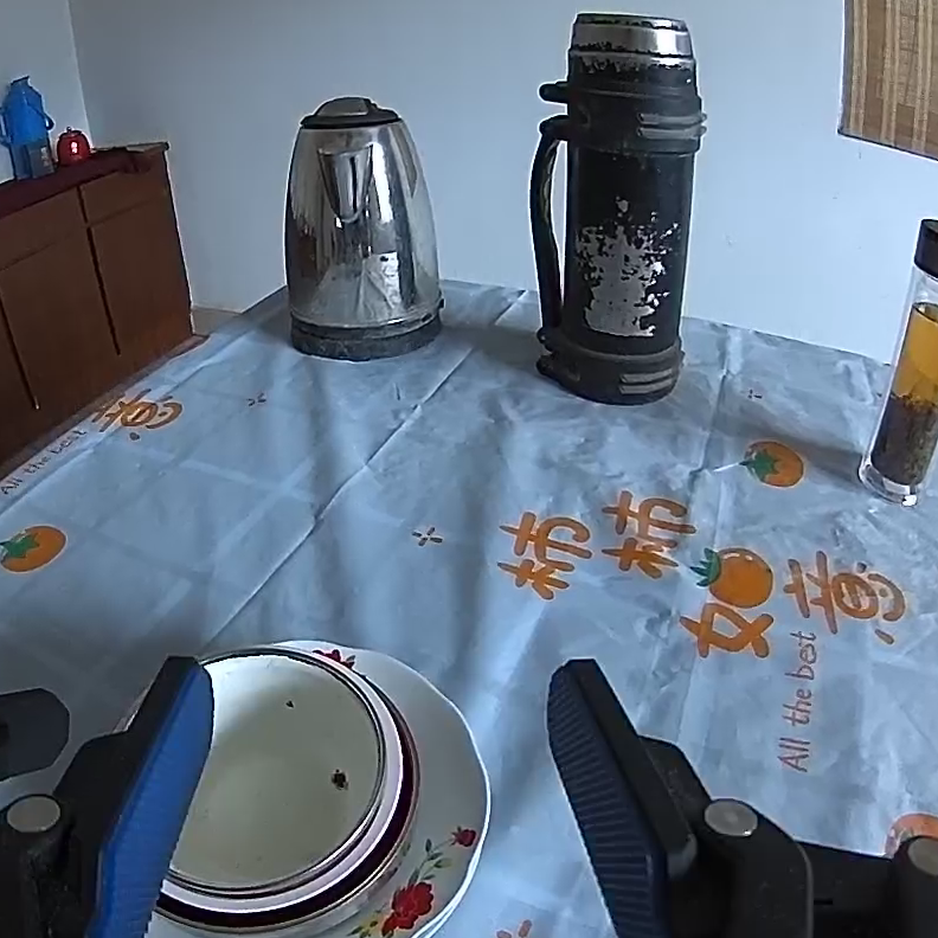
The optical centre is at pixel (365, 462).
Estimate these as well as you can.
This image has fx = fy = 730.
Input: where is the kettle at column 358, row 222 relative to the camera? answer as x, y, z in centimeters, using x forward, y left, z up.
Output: (65.6, 1.7, 24.6)
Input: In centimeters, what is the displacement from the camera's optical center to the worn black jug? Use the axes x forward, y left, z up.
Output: (47.9, -19.0, 27.0)
